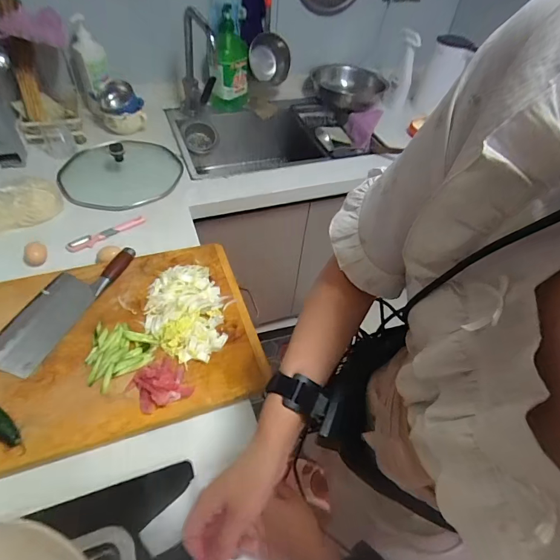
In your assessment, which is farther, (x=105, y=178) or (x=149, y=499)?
(x=105, y=178)

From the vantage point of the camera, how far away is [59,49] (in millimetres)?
890

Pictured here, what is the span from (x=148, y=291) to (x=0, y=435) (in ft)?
1.046

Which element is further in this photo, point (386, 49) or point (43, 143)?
point (386, 49)

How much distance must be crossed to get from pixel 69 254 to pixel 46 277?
3.71 inches

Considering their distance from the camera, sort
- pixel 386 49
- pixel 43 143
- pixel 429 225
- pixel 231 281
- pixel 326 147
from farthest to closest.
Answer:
pixel 386 49
pixel 326 147
pixel 43 143
pixel 231 281
pixel 429 225

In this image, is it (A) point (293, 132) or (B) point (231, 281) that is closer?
(B) point (231, 281)

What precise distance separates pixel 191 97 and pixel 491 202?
43.62 inches

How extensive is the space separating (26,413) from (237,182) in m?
0.710

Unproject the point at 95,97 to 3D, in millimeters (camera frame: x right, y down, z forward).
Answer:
(-530, -525, 1052)

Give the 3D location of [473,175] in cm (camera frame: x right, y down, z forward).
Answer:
(12.1, -6.5, 23.0)

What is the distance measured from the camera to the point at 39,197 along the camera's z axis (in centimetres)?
83.7

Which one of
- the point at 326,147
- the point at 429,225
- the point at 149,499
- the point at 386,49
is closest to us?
the point at 429,225

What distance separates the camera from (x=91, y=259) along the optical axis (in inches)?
32.70

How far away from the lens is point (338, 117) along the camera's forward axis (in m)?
1.353

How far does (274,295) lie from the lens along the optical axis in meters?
1.549

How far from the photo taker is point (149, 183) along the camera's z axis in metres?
1.053

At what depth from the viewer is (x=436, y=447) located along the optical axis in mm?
277

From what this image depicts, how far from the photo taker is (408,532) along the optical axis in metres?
0.444

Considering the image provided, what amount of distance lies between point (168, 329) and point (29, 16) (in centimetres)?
80.6

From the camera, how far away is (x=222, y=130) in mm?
1211

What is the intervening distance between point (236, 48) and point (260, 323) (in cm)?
101.9

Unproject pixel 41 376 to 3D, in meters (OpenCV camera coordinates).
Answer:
(-0.396, 0.160, 0.609)
